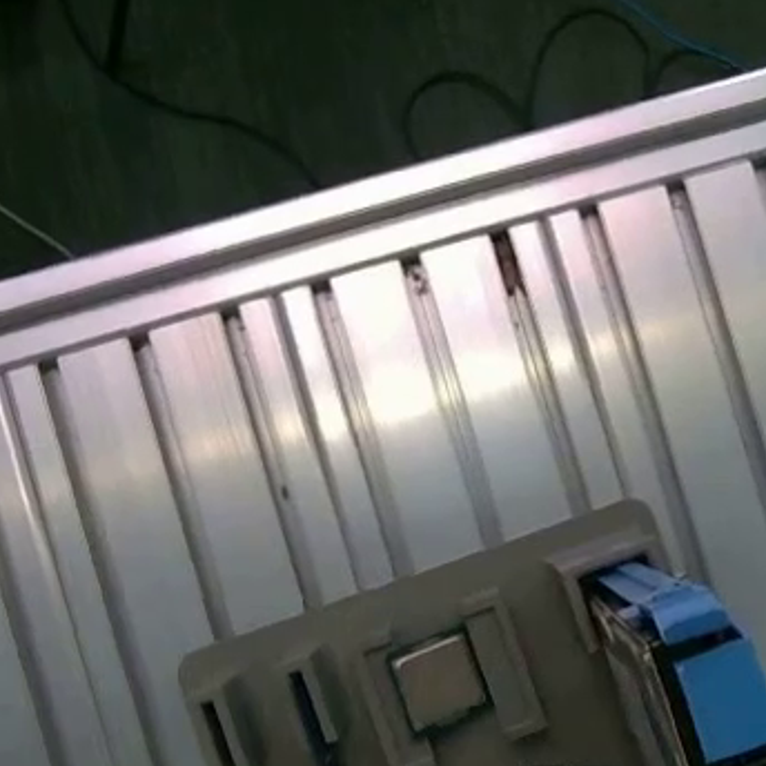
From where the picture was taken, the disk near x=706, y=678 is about 9 inches away.
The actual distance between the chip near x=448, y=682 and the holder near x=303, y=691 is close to 2 inches.
